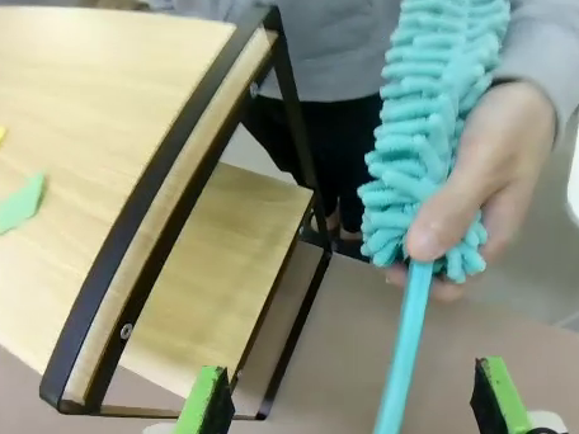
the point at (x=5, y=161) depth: 8.6 inches.
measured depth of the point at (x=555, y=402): 16.3 inches.
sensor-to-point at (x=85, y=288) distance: 6.2 inches.
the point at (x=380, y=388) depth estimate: 18.0 inches.
